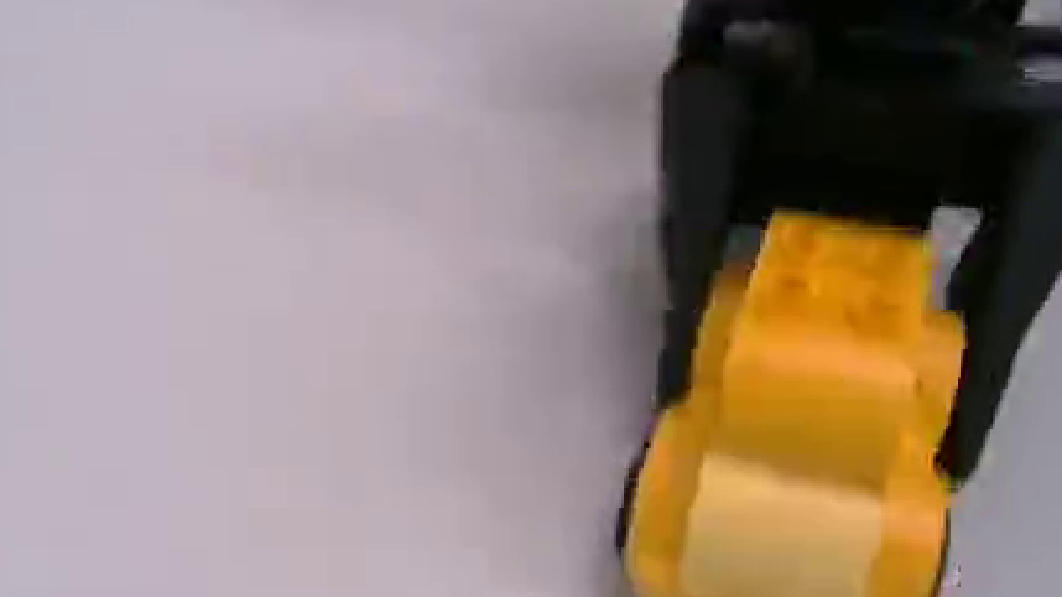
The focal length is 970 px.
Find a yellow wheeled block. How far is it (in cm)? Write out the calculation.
Pixel: (788, 499)
Edge pixels: (674, 405), (934, 457)
Span in pixels = √((934 - 674)² + (457 - 405)²) = 265 px
Real span ≈ 5.0 cm
Distance from the camera = focal length · real span / span in pixels = 970 · 5.0 / 265 = 18.3 cm
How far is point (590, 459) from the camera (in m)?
0.235
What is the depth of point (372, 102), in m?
0.332
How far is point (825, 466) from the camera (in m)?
0.176
